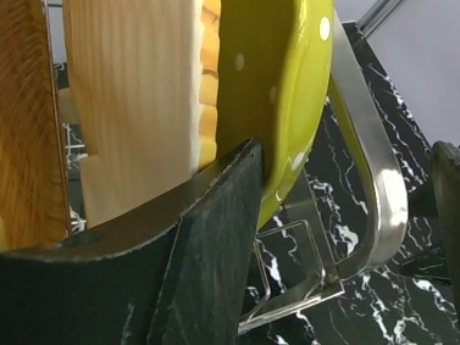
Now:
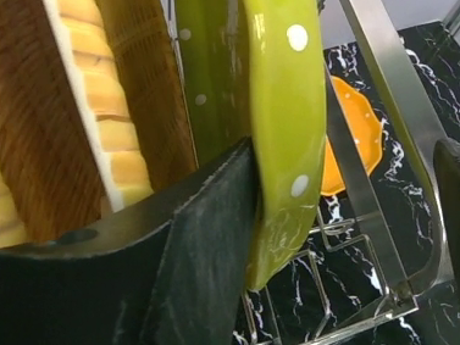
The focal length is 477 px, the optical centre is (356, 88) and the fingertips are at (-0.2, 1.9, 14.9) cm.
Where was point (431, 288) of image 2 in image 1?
[357, 274]
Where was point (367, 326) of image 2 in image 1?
[293, 309]
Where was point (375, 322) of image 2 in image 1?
[301, 305]
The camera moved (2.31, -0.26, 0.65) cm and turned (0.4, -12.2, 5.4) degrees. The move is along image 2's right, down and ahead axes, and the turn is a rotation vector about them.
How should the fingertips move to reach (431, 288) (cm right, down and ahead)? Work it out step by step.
Match in image 1: (357, 274)
Lens distortion: small
Corrected for the turn = (357, 274) rotated by (-0.4, 12.2, -5.4) degrees = (479, 277)
Shift in x = 479 − 431 = 48 px
Pixels from centre = 479 − 356 = 123 px
Depth = (focal length × move right − pixels from centre × move ahead) ÷ shift = (477 × 2.31 − 123 × 0.65) ÷ 48 = (1101.87 − 79.95) ÷ 48 = 1021.92 ÷ 48 = 21.3 cm
Right of the camera = (x − centre x) × depth ÷ focal length = (431 − 356) × 21.3 ÷ 477 = 3.3 cm
Down from the camera = (y − centre y) × depth ÷ focal length = (288 − 88) × 21.3 ÷ 477 = 8.9 cm
From the fingertips = (right, down, depth) − fingertips = (3.3, 8.9, 21.3) − (-0.2, 1.9, 14.9) = (3.5, 7.0, 6.4) cm
Between the fingers? no
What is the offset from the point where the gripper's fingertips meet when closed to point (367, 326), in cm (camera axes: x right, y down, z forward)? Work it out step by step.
Match in image 1: (293, 309)
Lens distortion: small
Corrected for the turn = (293, 309) rotated by (-0.4, 12.2, -5.4) degrees = (416, 313)
Shift in x = 416 − 367 = 49 px
Pixels from centre = 416 − 356 = 60 px
Depth = (focal length × move right − pixels from centre × move ahead) ÷ shift = (477 × 2.31 − 60 × 0.65) ÷ 49 = (1101.87 − 39) ÷ 49 = 1062.87 ÷ 49 = 21.7 cm
Right of the camera = (x − centre x) × depth ÷ focal length = (367 − 356) × 21.7 ÷ 477 = 0.5 cm
Down from the camera = (y − centre y) × depth ÷ focal length = (326 − 88) × 21.7 ÷ 477 = 10.8 cm
From the fingertips = (right, down, depth) − fingertips = (0.5, 10.8, 21.7) − (-0.2, 1.9, 14.9) = (0.7, 8.9, 6.8) cm
Between the fingers? no
